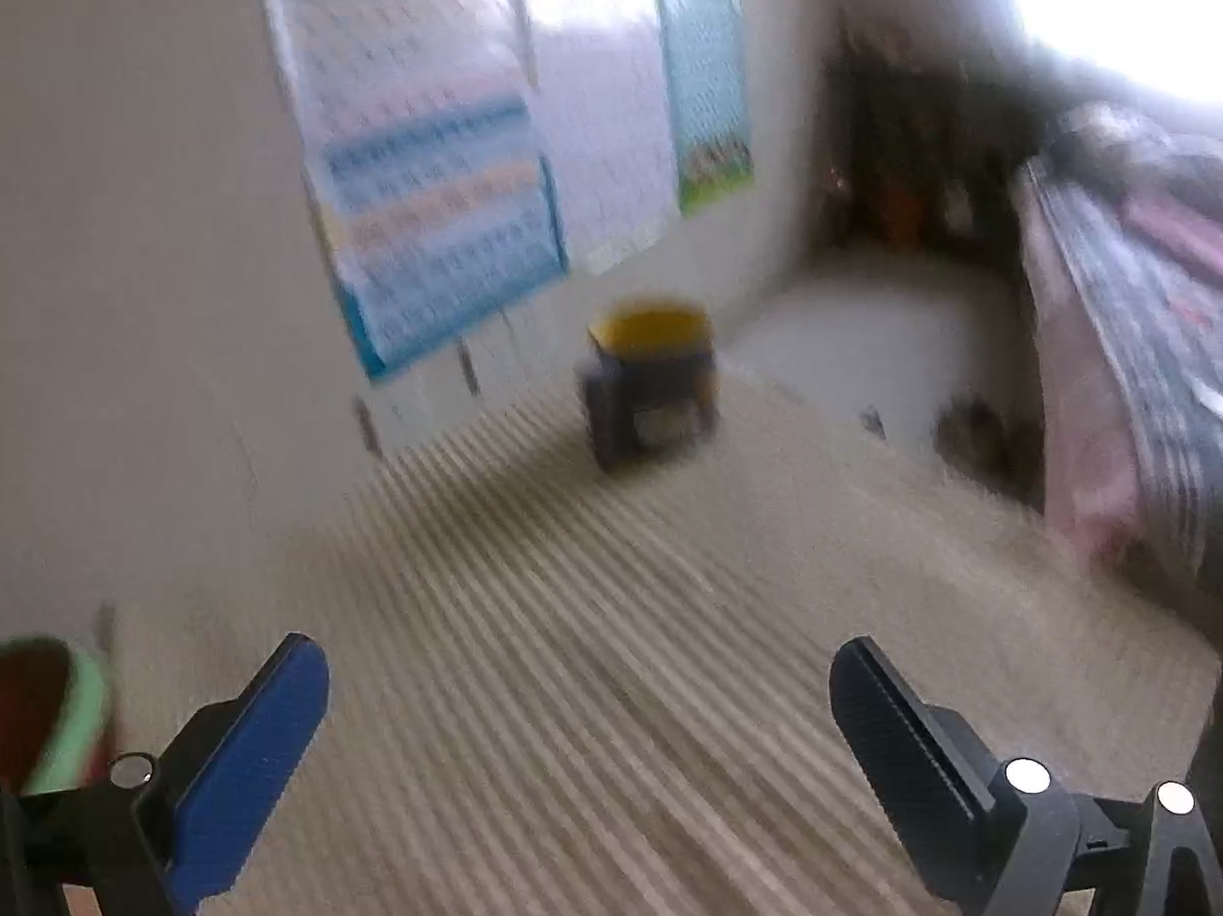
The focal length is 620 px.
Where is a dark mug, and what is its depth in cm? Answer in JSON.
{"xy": [652, 376], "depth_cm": 39.4}
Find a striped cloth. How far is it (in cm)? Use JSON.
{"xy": [579, 841], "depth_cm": 22.2}
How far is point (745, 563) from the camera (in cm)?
33.5
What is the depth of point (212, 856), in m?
0.06
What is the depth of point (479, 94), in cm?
71.0
